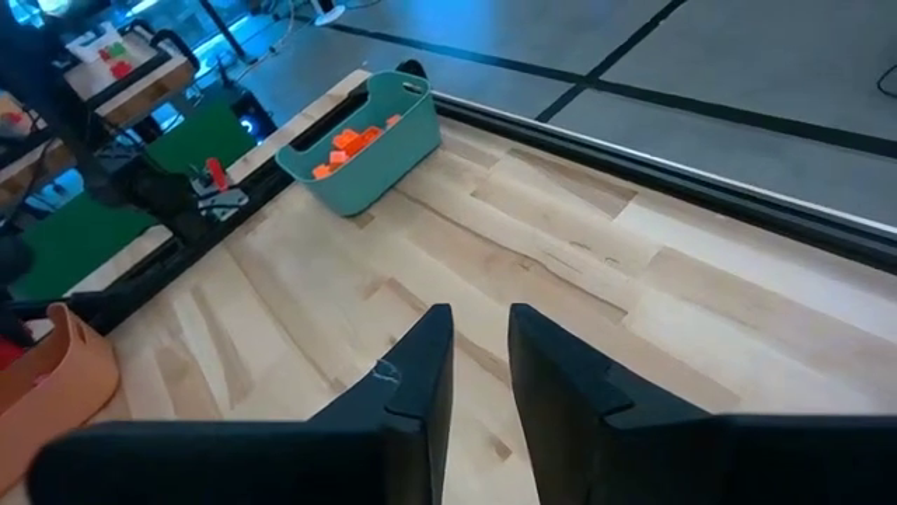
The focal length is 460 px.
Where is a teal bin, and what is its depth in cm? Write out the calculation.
Location: (353, 188)
Edge pixels: (310, 189), (430, 92)
Size in the image = sqrt((430 - 310)^2 + (189 - 92)^2) = 154 px
Real size: about 18.7 cm
Depth = focal length * real size / size in the image = 460 * 18.7 / 154 = 55.9 cm
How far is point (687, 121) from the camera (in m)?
1.66
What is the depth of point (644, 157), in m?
0.46
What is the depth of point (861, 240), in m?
0.33
